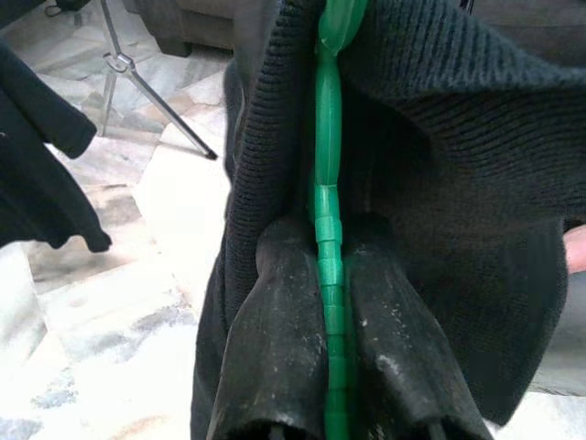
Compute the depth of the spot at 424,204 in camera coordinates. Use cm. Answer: 9.0 cm
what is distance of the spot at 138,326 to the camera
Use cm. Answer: 85.1 cm
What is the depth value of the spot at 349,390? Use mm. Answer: 63 mm
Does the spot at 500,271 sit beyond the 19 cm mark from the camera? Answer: No
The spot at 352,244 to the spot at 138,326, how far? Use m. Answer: 0.889 m
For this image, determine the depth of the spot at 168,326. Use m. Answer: 0.852 m
